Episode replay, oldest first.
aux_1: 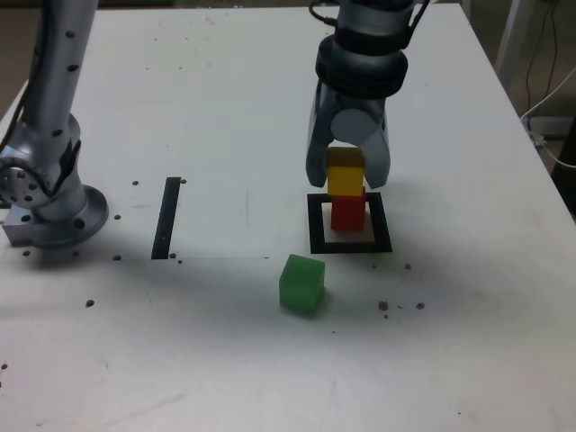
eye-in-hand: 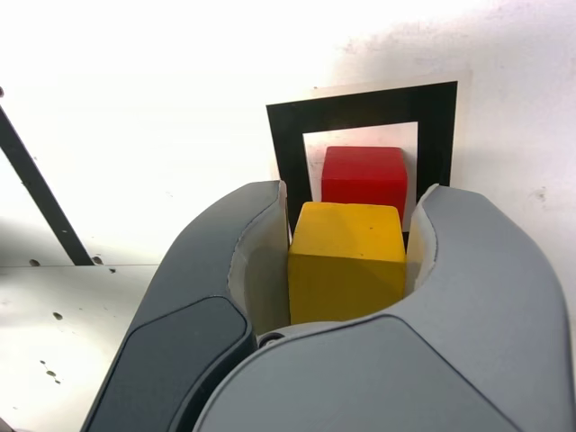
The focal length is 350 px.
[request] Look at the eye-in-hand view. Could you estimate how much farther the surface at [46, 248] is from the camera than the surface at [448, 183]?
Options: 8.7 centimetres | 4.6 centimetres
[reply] 8.7 centimetres
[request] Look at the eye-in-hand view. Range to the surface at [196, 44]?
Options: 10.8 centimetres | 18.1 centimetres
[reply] 18.1 centimetres
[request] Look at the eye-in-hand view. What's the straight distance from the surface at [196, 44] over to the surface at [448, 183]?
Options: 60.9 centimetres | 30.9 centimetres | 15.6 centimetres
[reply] 15.6 centimetres
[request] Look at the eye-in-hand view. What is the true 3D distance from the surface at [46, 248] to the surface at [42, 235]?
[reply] 1.3 centimetres.
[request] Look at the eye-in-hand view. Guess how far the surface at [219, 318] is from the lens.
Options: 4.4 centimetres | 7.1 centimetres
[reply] 7.1 centimetres
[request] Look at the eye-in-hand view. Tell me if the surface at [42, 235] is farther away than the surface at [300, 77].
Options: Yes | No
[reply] Yes
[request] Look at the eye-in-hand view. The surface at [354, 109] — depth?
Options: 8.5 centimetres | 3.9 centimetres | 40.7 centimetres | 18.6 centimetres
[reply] 18.6 centimetres
